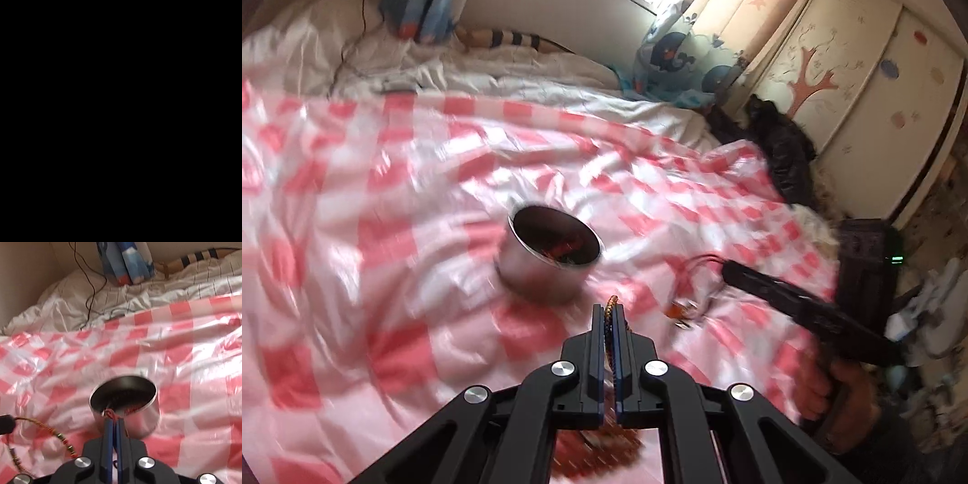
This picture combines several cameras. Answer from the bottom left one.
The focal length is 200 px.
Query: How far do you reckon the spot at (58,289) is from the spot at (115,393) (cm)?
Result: 74.1
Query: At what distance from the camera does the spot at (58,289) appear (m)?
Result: 0.858
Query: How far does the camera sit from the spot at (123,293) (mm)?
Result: 808
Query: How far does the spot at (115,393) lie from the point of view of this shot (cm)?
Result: 31.1
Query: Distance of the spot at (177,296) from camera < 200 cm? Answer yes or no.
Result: Yes.
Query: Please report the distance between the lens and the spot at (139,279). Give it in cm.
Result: 83.8
